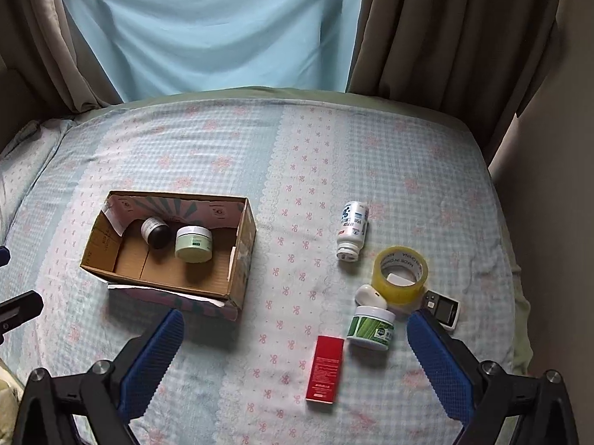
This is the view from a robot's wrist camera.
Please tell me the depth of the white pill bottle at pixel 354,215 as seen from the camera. 47.0 centimetres.
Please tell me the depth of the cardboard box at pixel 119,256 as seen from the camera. 49.0 centimetres.
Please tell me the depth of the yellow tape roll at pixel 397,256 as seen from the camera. 45.4 centimetres.
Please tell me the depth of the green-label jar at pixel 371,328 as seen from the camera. 36.4 centimetres.
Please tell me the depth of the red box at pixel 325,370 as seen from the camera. 35.9 centimetres.
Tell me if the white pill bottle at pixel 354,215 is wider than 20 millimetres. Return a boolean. True
